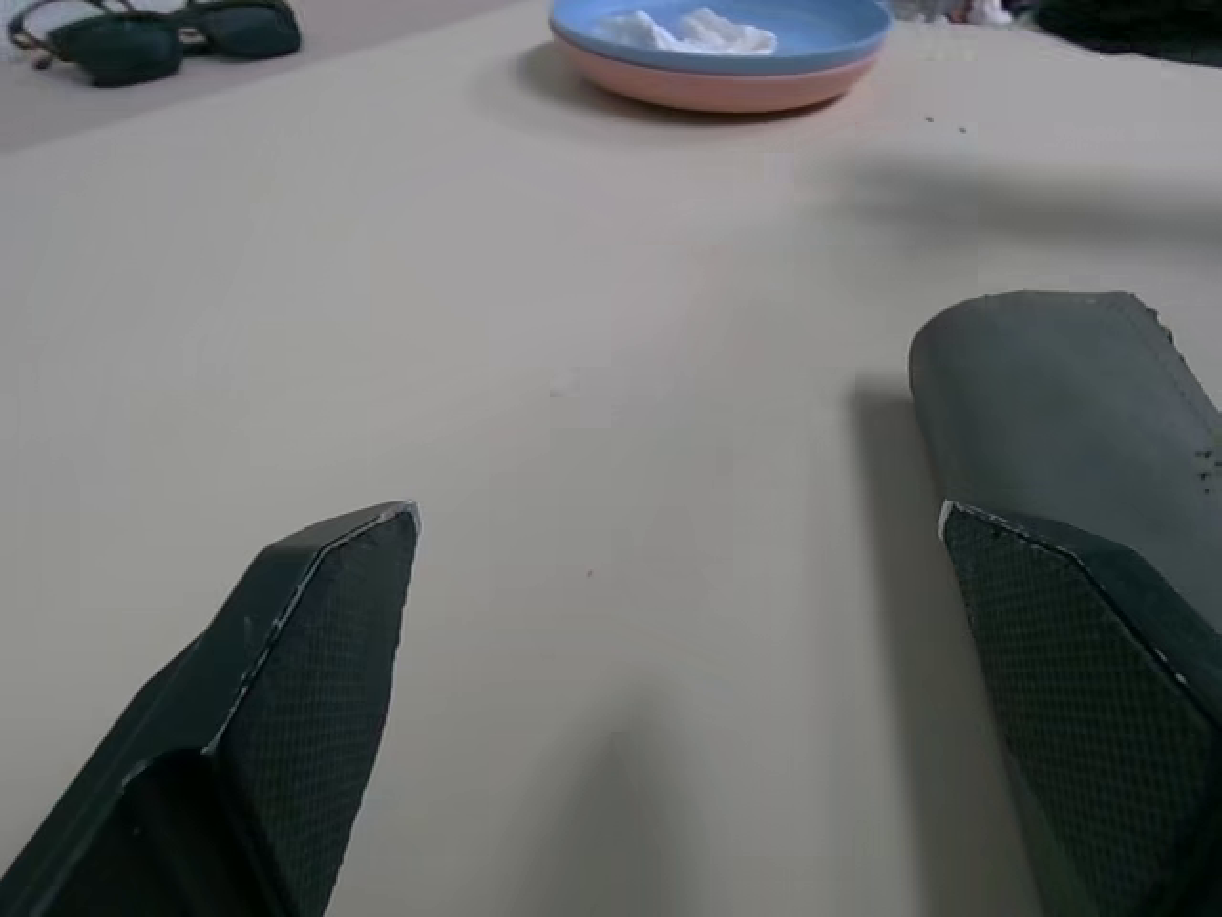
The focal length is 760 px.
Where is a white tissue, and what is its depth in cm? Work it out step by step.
Pixel: (707, 33)
Edge pixels: (600, 31), (768, 31)
Size in pixels = 768 - 600 = 168 px
Physical size ≈ 10.4 cm
Depth = focal length × physical size / size in pixels = 760 × 10.4 / 168 = 47.0 cm
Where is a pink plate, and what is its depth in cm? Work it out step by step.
Pixel: (663, 86)
Edge pixels: (581, 71), (850, 87)
Size in pixels = √((850 - 581)² + (87 - 71)²) = 269 px
Physical size ≈ 14.1 cm
Depth = focal length × physical size / size in pixels = 760 × 14.1 / 269 = 39.8 cm
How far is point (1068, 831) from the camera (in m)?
0.073
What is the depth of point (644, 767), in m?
0.139
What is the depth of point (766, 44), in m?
0.451
